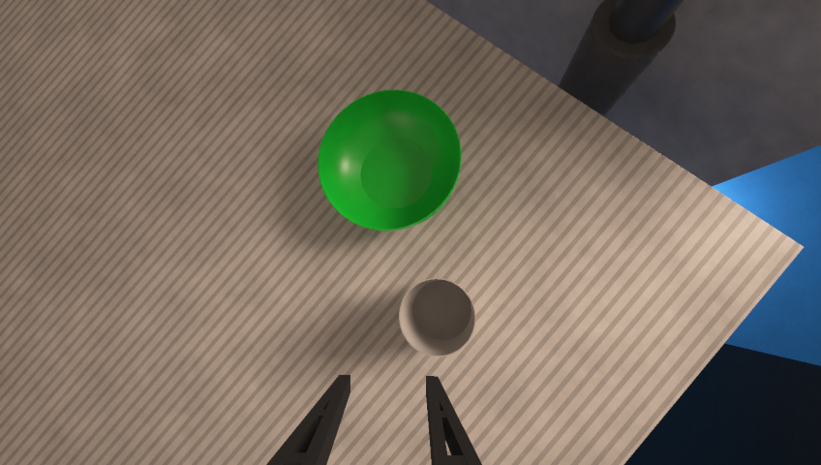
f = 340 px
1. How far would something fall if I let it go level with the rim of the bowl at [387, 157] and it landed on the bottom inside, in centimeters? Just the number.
5.2
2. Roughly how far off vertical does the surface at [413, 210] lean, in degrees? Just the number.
56
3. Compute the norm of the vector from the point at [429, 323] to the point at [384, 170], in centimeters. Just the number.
19.5
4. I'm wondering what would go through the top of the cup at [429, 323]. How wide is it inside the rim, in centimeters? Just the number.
6.9
